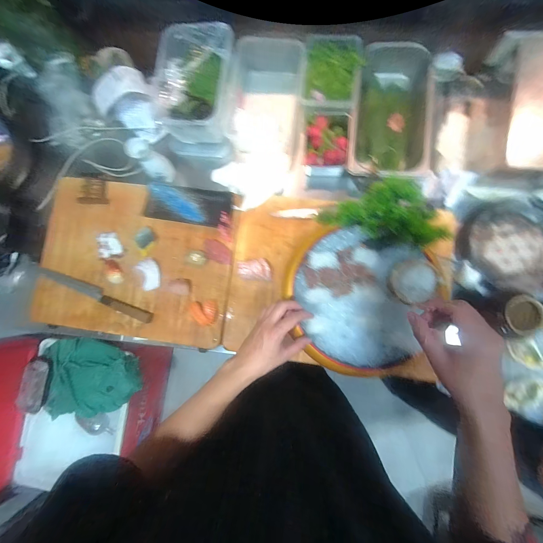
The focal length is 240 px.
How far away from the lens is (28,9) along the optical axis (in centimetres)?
45.1

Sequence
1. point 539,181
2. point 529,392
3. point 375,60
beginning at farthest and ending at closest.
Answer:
point 375,60
point 539,181
point 529,392

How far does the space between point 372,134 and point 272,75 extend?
30.9cm

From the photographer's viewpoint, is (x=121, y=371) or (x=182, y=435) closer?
(x=182, y=435)

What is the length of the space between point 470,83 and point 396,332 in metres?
0.652

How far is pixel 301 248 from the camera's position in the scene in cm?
51.4

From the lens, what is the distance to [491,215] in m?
0.547

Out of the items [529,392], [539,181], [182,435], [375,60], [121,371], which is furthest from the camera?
[121,371]

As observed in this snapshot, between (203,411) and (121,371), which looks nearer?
(203,411)

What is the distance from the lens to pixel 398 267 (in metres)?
0.441

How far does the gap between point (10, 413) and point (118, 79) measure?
4.413ft

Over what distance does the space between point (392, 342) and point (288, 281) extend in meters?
0.234

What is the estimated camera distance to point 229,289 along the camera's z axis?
55.9 centimetres

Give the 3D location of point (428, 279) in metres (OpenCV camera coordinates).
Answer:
(0.283, 0.014, 0.425)

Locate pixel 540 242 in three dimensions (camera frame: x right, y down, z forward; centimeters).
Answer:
(61.1, -6.6, 53.5)

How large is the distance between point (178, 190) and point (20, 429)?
131.2cm

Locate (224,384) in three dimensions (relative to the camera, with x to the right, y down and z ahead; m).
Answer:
(-0.077, 0.183, 0.383)

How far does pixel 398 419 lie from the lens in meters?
1.259

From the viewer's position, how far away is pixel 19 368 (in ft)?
3.125

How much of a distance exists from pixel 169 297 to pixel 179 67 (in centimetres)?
54.6

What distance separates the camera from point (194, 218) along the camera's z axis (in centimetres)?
58.2

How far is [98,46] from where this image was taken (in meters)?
0.580
